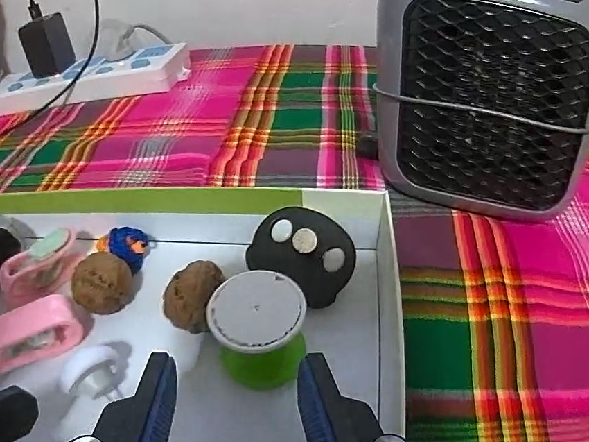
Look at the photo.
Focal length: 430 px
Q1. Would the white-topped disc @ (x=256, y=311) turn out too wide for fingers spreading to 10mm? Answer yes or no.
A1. Yes

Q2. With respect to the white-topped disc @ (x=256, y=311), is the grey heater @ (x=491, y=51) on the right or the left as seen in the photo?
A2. Right

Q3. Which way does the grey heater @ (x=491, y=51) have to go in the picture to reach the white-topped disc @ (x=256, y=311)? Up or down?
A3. Down

